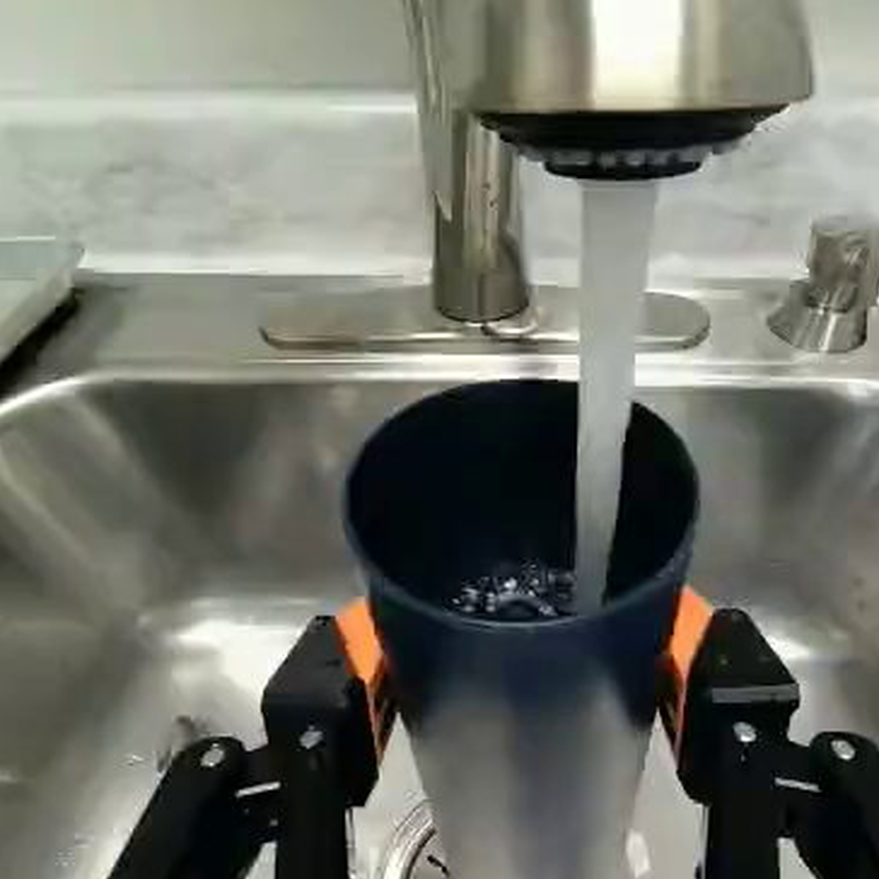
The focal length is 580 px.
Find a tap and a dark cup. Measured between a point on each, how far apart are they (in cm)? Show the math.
Tap: pixel (841, 249), depth: about 28.9 cm
Dark cup: pixel (486, 520), depth: about 15.2 cm
Offset across the image: about 21.2 cm
Depth offset = 28.9 - 15.2 = 13.7 cm
Distance = sqrt(offset across the image^2 + depth offset^2) = sqrt(21.2^2 + 13.7^2) = 25.2 cm
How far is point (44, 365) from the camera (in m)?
0.321
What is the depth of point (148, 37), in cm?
32.8
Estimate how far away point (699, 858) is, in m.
0.343
